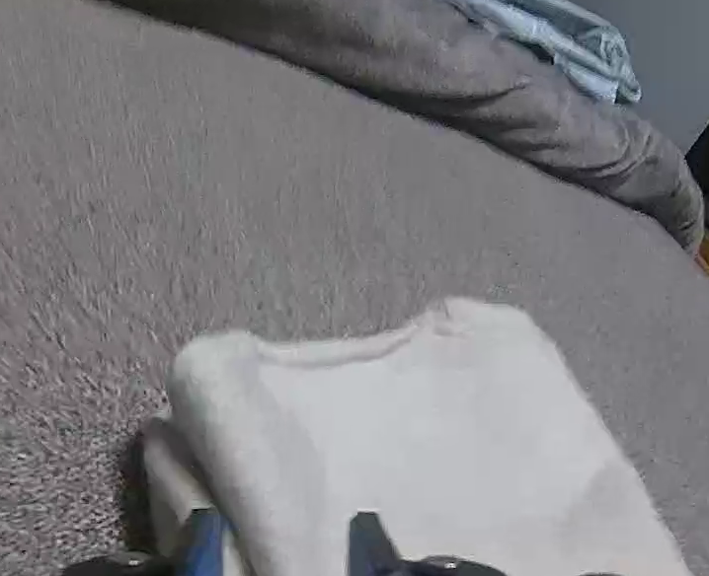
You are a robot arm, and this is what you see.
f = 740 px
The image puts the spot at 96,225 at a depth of 351 mm.
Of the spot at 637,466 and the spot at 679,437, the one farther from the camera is the spot at 679,437.
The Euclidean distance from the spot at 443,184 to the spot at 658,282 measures 330 mm.
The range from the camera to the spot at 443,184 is 657 mm.
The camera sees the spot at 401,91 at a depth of 768 mm.
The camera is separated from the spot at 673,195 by 1062 mm.
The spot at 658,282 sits 819 mm from the camera.
